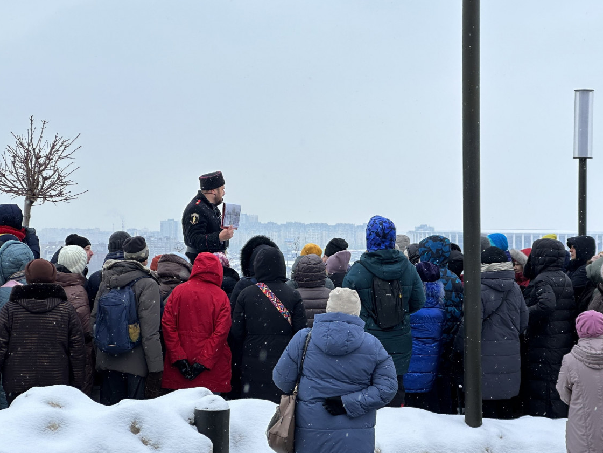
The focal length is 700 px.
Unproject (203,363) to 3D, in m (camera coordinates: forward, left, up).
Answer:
(6.20, 0.86, -1.20)

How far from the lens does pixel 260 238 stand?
6961 millimetres

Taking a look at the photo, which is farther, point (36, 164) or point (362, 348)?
point (36, 164)

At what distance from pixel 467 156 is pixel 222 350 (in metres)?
2.77

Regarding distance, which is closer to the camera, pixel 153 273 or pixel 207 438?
pixel 207 438

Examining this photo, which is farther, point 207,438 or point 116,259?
point 116,259

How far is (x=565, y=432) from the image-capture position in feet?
20.6

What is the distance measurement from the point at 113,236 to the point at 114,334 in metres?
1.80

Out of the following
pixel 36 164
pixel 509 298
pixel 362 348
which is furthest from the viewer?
pixel 36 164

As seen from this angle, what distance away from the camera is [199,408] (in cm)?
546

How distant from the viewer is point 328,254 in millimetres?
8313

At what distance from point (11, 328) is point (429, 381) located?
12.1ft

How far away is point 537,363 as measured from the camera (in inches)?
263

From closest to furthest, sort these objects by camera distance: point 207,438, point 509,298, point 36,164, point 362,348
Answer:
point 362,348 → point 207,438 → point 509,298 → point 36,164

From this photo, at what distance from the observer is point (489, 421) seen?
21.1ft

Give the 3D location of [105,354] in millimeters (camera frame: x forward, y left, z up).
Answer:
(6162, 1717, -1122)

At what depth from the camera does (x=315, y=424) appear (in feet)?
14.2

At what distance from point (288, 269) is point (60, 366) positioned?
7.72ft

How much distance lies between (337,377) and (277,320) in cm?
184

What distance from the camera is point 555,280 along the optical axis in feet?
21.5

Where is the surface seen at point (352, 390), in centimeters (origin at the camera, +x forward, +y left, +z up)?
(430, -31, -100)

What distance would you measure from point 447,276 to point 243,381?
212 centimetres

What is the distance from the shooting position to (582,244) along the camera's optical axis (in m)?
7.55
